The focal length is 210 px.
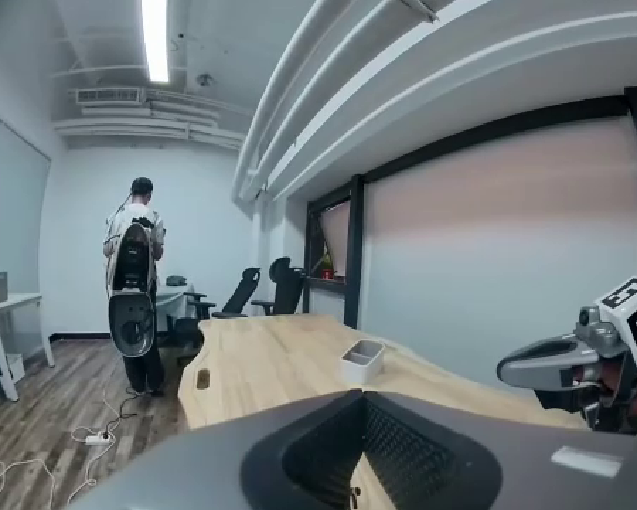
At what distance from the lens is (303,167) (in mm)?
2087

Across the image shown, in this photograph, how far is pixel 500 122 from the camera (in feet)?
2.409

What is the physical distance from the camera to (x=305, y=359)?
69.4 centimetres

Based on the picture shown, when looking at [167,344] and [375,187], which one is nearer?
[375,187]

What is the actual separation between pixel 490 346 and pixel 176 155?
3.926 metres

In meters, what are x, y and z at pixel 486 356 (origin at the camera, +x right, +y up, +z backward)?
(0.772, -0.458, -0.729)

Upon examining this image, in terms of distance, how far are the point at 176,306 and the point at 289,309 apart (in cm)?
170.7

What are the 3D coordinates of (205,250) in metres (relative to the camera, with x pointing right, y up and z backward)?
(-1.576, 0.097, -2.940)

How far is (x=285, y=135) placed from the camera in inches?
61.64

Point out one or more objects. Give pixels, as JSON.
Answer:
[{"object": "bystander", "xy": [135, 282]}]

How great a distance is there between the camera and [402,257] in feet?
4.265

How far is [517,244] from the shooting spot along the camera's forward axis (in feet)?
2.243

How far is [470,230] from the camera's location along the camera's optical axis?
2.949ft

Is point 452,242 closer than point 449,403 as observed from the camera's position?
No

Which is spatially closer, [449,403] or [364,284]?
[449,403]

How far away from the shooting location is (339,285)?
1832 mm

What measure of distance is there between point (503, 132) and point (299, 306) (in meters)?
2.405

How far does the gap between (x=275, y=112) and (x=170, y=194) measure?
223.3 centimetres
